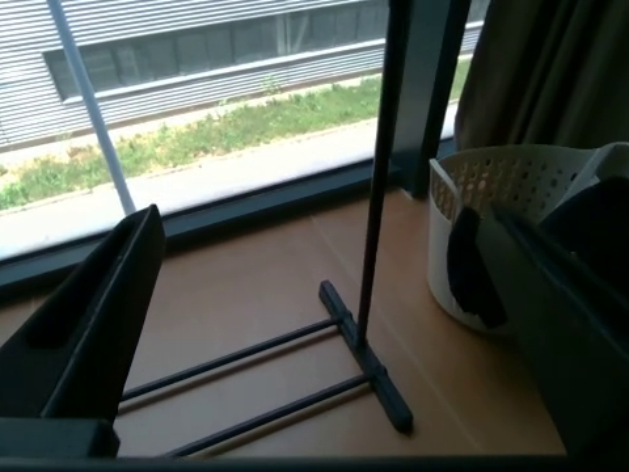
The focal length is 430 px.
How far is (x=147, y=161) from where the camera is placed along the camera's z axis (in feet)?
4.16

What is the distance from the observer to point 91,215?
1.27 metres

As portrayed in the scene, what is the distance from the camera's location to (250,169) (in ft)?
4.64

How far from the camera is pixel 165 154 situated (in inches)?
50.14

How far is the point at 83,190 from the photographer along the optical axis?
1.23 m

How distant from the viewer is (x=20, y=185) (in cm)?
113.5

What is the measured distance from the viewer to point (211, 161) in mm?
1358

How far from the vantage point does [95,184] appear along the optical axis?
1234 mm
